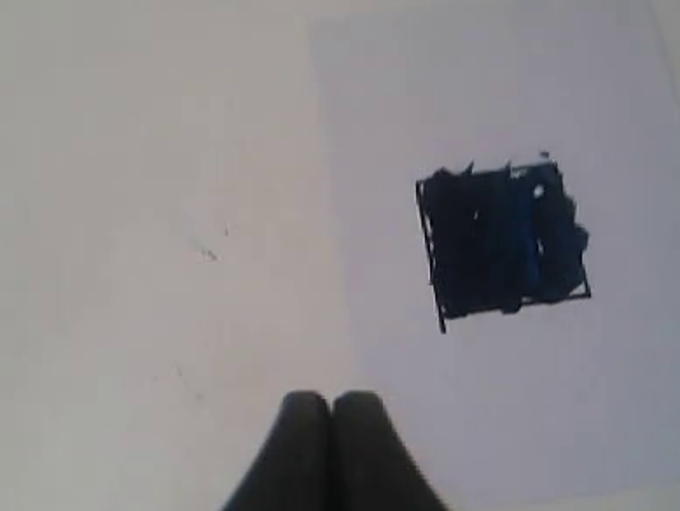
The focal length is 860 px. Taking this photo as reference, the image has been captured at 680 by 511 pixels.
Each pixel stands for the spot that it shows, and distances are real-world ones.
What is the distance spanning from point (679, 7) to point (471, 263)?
0.212m

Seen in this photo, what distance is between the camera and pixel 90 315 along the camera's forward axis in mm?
472

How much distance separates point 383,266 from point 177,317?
0.117 metres

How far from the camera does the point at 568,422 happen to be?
0.445 metres

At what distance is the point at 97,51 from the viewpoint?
53.3 centimetres

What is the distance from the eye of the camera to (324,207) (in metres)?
0.490

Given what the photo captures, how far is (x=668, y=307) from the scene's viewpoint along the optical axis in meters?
0.463

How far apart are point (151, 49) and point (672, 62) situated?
0.316 metres

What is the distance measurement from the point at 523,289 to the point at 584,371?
53 millimetres

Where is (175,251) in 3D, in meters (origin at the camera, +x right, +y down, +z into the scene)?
(-0.093, -0.003, 0.484)

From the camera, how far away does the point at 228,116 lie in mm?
513

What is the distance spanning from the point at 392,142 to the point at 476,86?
63 mm

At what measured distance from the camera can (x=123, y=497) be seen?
437 millimetres

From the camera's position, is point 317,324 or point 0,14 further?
point 0,14

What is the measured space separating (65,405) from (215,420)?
8.1cm

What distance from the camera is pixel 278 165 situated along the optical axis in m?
0.500

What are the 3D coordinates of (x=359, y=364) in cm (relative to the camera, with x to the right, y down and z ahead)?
(1.0, 5.8, 45.7)

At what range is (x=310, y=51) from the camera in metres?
0.527

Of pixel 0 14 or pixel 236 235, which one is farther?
pixel 0 14

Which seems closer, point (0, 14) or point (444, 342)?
point (444, 342)

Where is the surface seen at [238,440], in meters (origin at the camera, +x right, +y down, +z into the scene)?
(-0.052, 0.095, 0.445)
